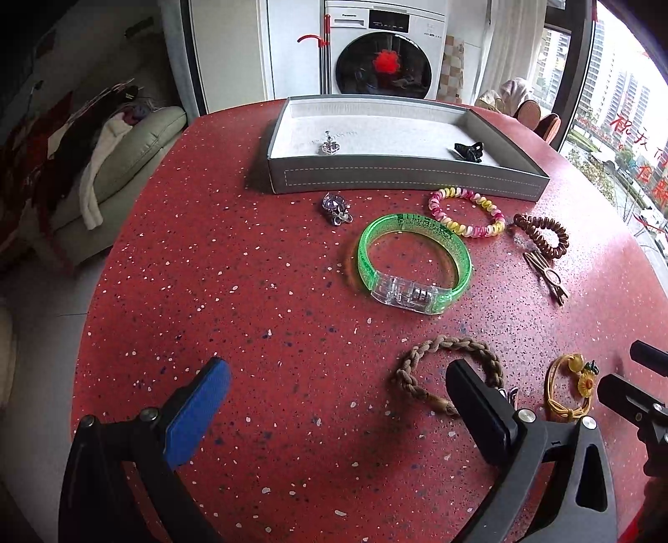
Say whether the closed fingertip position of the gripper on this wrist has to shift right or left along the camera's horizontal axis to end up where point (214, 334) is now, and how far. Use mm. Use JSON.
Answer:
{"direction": "left", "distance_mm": 72}

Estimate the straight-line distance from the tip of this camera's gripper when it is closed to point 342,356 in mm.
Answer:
4

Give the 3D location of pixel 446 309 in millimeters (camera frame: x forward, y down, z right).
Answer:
(147, 15, 67)

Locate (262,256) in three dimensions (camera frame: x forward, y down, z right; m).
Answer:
(0.170, -0.020, -0.050)

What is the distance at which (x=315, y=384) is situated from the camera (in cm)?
12.3

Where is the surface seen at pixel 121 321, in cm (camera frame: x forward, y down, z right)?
(14.1, 2.7, -16.1)

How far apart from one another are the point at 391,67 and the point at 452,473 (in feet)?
4.734

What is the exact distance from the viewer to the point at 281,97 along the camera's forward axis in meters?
1.047

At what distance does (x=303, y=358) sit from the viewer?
131 mm

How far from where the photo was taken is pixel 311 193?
0.209 meters

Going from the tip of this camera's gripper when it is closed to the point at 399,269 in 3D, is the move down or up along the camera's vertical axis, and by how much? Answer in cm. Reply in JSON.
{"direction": "up", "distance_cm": 4.5}

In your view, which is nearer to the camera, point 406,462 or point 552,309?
point 406,462

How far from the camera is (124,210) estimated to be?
70.0cm

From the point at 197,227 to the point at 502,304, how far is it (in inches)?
9.51

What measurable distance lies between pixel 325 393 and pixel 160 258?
166 mm

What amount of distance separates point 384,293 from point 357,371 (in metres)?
0.045

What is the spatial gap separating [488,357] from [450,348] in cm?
2.4

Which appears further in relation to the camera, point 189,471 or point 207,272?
point 207,272

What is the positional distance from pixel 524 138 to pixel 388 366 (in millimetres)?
545

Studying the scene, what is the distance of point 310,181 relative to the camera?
0.199 meters

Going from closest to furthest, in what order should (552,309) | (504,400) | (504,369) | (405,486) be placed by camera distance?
1. (504,400)
2. (405,486)
3. (504,369)
4. (552,309)

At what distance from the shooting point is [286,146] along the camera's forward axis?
0.254 metres

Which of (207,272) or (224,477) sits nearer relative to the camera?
(224,477)

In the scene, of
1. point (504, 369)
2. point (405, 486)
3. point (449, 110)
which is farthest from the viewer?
point (449, 110)

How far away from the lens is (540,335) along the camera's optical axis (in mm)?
134

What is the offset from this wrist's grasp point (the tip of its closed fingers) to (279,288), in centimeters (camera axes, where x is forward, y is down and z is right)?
(2.5, -3.3, -3.5)

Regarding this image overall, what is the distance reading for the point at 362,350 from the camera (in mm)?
133
